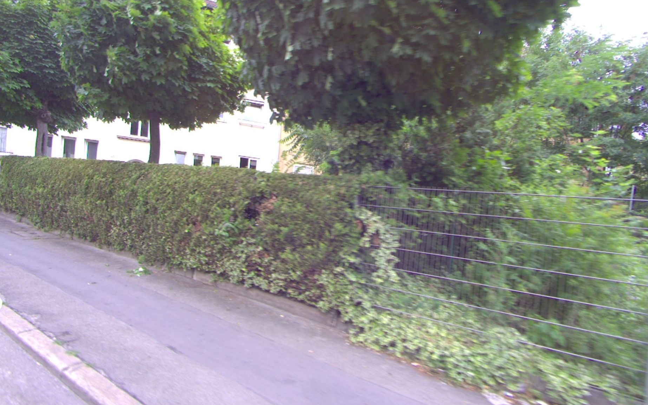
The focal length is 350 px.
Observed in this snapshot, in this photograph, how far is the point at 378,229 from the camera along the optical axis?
11.8 ft

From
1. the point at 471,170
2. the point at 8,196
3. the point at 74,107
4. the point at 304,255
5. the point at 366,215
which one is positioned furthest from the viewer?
the point at 74,107

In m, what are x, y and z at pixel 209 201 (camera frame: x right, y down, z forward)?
(-1.57, -0.01, 4.77)

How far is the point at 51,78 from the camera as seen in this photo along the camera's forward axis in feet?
27.0

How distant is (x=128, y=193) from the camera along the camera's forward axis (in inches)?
226

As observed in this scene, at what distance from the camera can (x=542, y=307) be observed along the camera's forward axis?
184 inches

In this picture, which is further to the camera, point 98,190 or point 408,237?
point 98,190

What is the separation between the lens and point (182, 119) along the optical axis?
6.82 meters

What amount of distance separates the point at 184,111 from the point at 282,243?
3.66 metres

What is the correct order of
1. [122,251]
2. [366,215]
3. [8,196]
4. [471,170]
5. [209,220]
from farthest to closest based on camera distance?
[8,196]
[122,251]
[209,220]
[471,170]
[366,215]

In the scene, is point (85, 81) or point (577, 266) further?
point (85, 81)

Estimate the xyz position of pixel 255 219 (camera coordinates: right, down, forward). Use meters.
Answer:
(-0.97, 0.23, 4.97)

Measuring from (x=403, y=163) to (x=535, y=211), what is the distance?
194 centimetres

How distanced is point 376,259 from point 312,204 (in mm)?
915

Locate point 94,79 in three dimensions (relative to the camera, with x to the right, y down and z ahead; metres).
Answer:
(-3.65, -1.87, 5.61)

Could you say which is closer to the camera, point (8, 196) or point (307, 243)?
point (307, 243)

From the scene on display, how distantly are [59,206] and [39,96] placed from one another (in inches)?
128

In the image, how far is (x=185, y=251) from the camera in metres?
5.05

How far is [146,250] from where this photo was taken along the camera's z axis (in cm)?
566

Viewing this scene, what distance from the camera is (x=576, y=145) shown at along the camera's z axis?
6371 mm

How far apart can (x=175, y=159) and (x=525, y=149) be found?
16139 mm

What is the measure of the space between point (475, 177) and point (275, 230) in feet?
8.58

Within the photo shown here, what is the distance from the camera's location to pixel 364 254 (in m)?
3.75
